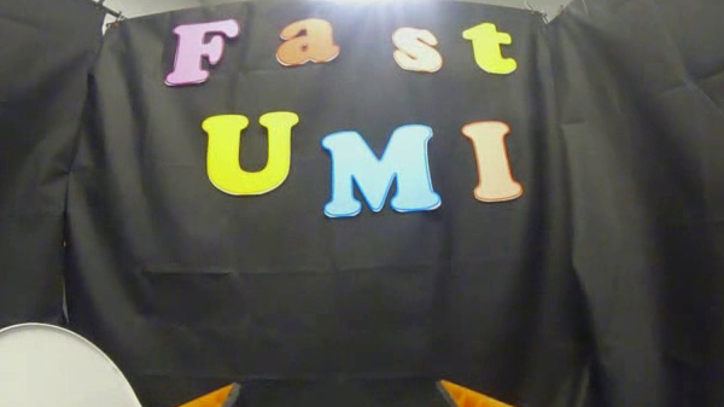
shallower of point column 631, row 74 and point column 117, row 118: Point column 631, row 74
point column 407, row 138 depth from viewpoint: 127.7 cm
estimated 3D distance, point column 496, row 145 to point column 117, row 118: 132.4 cm
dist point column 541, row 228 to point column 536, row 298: 26.1 cm
